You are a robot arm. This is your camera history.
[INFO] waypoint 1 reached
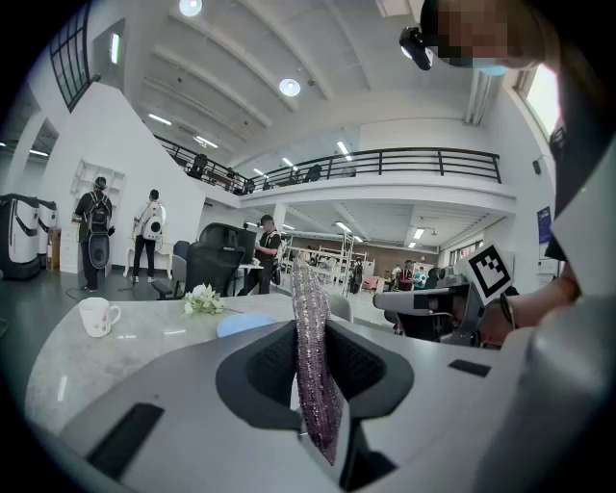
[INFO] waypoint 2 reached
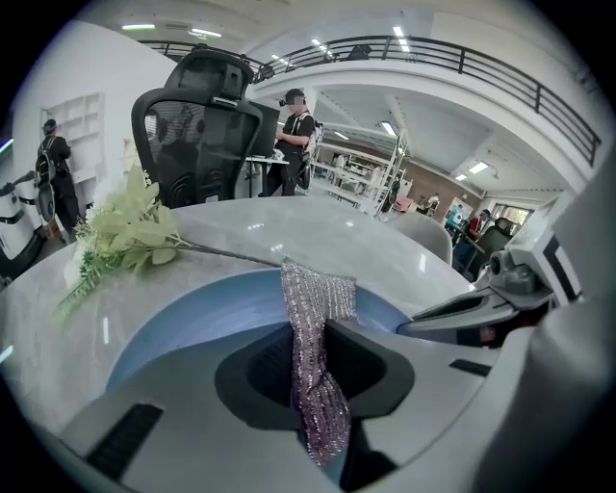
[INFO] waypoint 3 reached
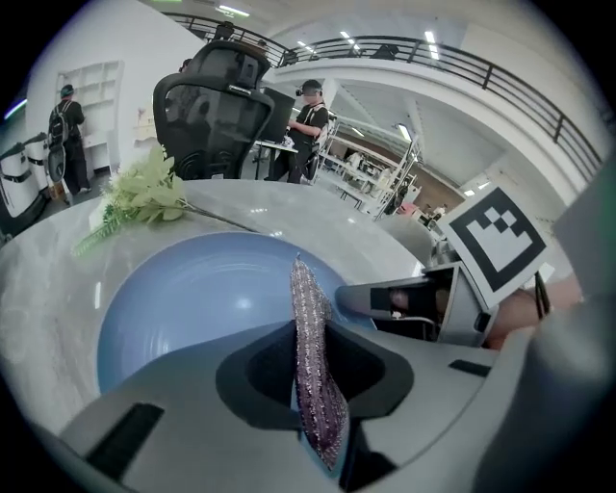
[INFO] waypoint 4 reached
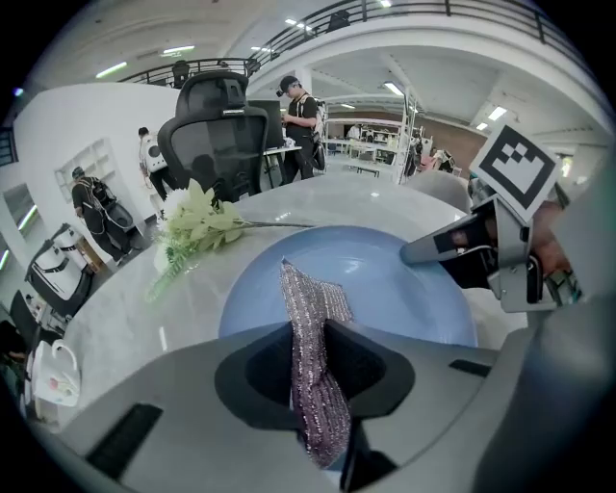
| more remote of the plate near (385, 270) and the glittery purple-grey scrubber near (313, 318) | the plate |
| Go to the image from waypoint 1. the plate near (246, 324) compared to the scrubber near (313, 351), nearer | the scrubber |
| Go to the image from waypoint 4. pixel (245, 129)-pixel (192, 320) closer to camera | pixel (192, 320) |
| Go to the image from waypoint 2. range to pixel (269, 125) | 3 feet |
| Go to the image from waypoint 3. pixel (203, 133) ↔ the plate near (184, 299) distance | 2 feet |
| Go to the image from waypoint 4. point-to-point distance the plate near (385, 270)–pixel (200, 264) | 1 foot |
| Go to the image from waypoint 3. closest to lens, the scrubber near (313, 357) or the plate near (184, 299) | the scrubber |
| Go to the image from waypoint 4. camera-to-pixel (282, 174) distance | 5 feet |
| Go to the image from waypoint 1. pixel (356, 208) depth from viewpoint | 13 feet |
